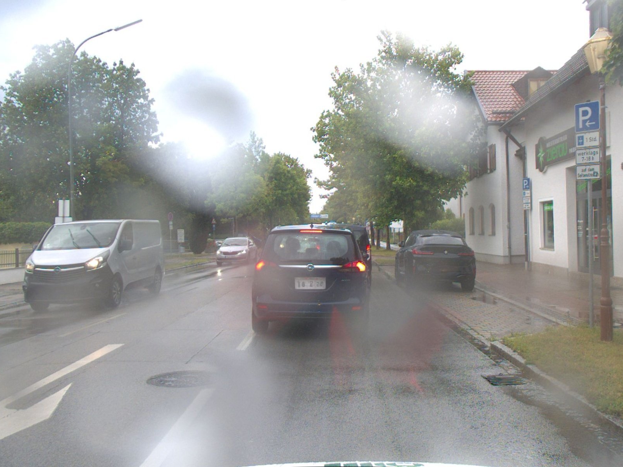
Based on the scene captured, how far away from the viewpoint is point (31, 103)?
102 feet

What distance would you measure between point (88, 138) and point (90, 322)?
2106 centimetres

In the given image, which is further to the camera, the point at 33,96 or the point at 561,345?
the point at 33,96

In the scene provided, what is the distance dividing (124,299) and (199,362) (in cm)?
766

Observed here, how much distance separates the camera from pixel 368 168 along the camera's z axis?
99.2 feet

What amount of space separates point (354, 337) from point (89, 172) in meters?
25.5

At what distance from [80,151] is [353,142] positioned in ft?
43.2

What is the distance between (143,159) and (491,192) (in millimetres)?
17610

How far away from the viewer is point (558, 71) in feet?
30.7

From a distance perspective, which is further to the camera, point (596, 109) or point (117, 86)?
point (117, 86)

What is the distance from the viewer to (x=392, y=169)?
100.0 feet

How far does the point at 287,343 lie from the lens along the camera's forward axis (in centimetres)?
887

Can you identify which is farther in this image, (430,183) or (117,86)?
(117,86)

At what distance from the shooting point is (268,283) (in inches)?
353

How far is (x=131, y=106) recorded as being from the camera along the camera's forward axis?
33787mm

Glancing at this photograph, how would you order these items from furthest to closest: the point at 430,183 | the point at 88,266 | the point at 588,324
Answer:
the point at 430,183, the point at 88,266, the point at 588,324

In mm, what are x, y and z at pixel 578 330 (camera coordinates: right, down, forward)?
(3969, 1383, 9197)

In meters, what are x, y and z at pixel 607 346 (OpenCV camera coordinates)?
(3.81, 1.38, 7.92)

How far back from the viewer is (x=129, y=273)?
15.0 meters

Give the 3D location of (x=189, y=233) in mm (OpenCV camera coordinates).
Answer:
(-10614, 12, 55205)

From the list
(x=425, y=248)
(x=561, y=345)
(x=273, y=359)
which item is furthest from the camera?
(x=425, y=248)

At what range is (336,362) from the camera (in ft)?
29.0

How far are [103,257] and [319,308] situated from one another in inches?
280
